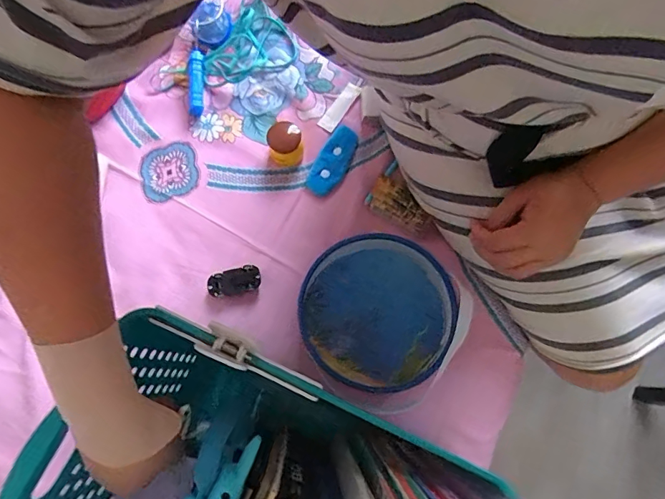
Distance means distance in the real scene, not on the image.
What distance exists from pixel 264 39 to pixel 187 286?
385mm

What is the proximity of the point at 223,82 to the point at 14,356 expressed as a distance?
0.459 meters

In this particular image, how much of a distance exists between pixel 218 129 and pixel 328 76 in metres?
0.176

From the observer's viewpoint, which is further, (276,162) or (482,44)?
(276,162)

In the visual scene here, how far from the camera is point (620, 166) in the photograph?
430mm

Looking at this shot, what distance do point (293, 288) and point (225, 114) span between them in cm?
27.8

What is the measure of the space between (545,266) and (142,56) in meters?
0.416

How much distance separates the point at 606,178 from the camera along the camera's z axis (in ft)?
1.439

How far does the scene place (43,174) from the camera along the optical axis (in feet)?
0.909

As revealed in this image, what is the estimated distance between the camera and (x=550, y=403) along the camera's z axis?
1.050m

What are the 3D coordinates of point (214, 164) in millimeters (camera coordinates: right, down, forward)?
(-166, -120, 623)

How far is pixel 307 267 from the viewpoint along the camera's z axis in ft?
1.876

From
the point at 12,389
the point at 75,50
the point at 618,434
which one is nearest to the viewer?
the point at 75,50

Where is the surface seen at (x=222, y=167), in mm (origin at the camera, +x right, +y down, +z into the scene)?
(-155, -114, 621)

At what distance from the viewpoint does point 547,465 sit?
1010 millimetres

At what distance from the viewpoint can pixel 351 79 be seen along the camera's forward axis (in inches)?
25.53

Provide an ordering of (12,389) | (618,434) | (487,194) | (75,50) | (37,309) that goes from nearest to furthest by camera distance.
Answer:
(75,50), (37,309), (487,194), (12,389), (618,434)

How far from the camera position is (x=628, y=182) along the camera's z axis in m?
0.433

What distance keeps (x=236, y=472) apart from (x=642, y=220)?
1.665 ft

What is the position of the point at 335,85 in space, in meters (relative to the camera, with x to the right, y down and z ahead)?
(0.004, -0.239, 0.651)

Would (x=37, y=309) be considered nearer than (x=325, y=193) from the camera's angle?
Yes

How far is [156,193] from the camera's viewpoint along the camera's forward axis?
0.617 m
